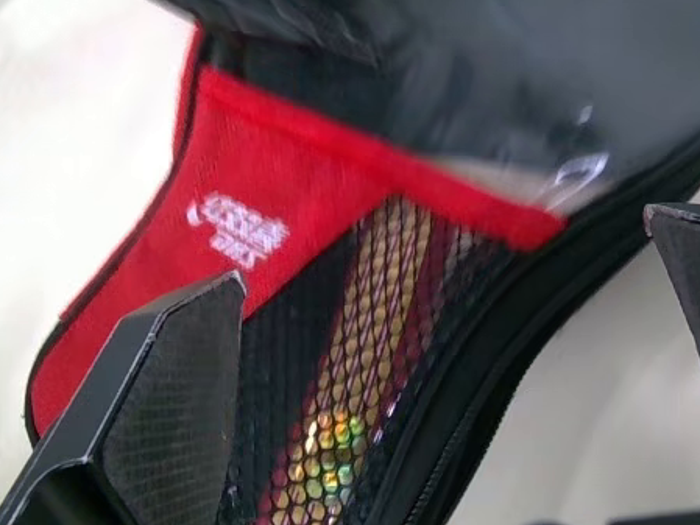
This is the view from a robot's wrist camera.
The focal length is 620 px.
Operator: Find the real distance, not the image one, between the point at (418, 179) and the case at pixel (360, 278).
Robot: around 2.9 cm
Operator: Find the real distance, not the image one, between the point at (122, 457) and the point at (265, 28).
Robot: around 14.3 cm
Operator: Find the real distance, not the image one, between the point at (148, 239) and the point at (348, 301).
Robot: around 6.7 cm
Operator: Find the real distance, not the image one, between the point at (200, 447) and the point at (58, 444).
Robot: around 2.2 cm
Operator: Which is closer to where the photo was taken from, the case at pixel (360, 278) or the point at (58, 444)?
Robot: the point at (58, 444)
